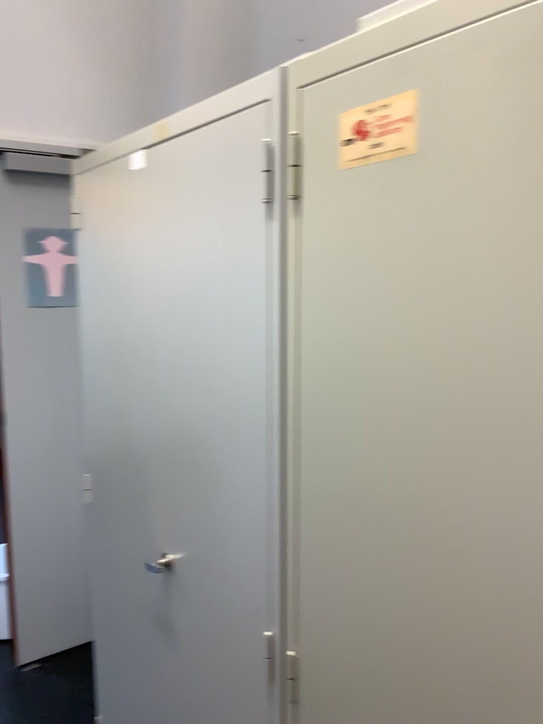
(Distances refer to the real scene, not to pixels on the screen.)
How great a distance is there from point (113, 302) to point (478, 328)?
107 centimetres

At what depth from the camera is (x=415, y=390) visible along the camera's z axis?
2.37ft

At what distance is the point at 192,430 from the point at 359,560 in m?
0.46

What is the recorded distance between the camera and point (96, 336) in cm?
163

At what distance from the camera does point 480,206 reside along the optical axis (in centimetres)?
62

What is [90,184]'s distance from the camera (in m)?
1.64

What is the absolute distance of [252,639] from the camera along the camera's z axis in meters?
1.11

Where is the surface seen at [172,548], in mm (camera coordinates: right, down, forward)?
(-207, 413, 1283)

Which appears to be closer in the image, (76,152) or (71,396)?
(76,152)

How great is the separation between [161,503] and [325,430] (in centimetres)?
60

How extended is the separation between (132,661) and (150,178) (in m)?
1.32

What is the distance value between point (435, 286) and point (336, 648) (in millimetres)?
557

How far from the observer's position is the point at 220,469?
1090mm

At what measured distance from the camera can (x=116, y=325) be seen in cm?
149

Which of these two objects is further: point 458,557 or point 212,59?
point 212,59

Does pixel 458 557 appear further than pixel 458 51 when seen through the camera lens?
Yes

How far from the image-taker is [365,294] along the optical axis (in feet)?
2.55

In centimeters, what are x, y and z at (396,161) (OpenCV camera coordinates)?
(15, -23, 71)

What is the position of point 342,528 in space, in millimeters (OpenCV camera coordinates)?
(100, 243, 843)

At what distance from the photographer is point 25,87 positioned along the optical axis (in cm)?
221

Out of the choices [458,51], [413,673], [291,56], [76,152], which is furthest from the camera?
[291,56]

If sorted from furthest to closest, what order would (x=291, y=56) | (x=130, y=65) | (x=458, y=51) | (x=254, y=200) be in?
(x=130, y=65)
(x=291, y=56)
(x=254, y=200)
(x=458, y=51)

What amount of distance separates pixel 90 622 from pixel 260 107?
2.12m
